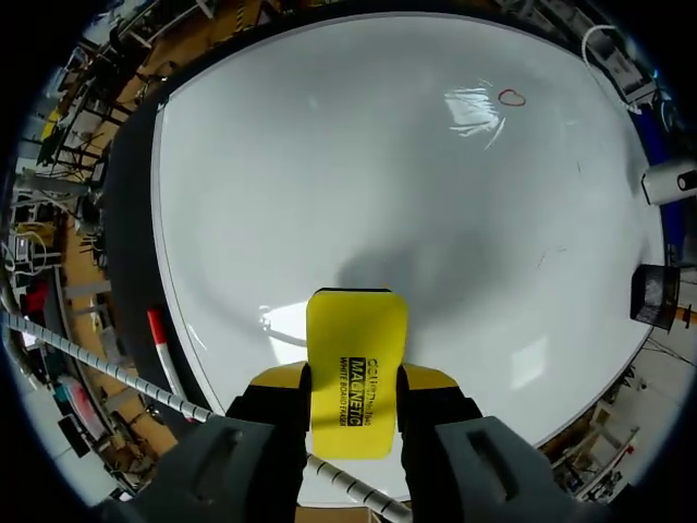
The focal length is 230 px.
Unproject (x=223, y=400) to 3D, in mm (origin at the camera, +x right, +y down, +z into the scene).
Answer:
(-131, 134, 174)

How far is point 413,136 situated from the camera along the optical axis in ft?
0.494

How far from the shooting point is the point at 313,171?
0.156 meters

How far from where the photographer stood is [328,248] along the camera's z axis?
15.9 cm

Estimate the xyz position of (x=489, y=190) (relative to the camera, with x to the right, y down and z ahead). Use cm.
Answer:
(10.5, -6.0, 15.0)

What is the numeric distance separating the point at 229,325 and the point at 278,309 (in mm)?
50

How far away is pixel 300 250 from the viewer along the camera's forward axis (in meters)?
0.160

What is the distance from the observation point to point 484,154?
14.8 cm

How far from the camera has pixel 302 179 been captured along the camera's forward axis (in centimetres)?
15.7

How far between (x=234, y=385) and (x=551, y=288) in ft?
0.999

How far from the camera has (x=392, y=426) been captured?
9.5 centimetres

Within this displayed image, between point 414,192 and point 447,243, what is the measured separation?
43mm

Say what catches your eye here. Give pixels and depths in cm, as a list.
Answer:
- eraser [357,366]: 9.5 cm

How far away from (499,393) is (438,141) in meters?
0.227

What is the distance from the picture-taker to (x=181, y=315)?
0.171m

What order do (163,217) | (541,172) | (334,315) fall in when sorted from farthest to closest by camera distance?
(163,217) → (541,172) → (334,315)

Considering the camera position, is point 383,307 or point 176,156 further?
point 176,156

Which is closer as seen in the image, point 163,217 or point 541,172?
point 541,172
